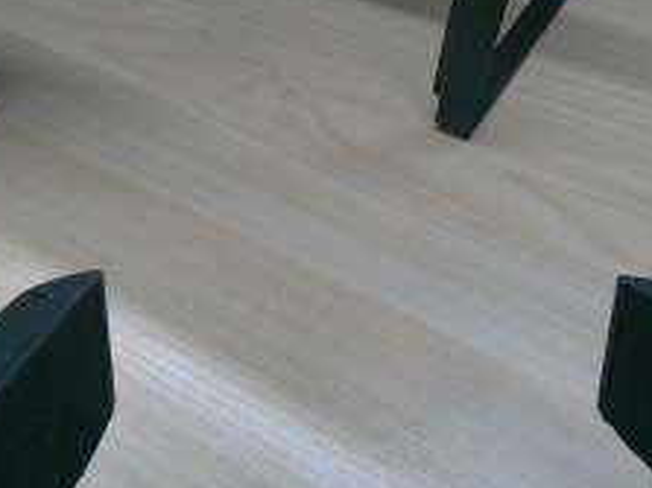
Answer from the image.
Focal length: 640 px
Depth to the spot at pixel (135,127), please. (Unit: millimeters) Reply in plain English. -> In this image, the depth of the spot at pixel (135,127) is roughly 125 millimeters.
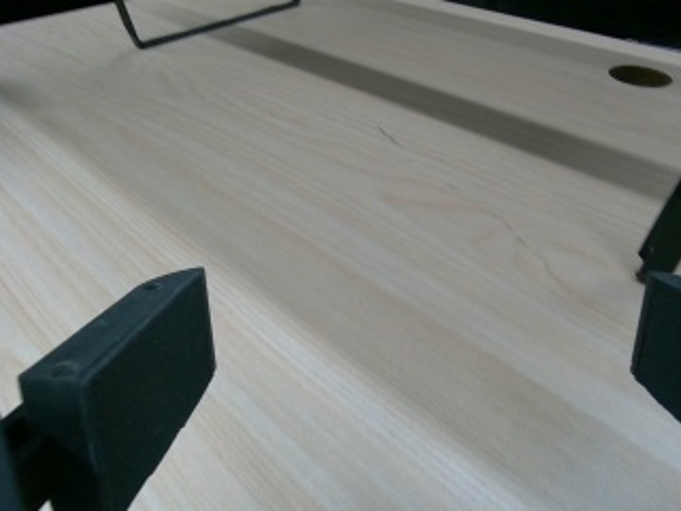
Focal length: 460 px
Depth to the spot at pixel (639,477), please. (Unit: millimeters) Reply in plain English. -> In this image, the depth of the spot at pixel (639,477) is roughly 81 millimeters.
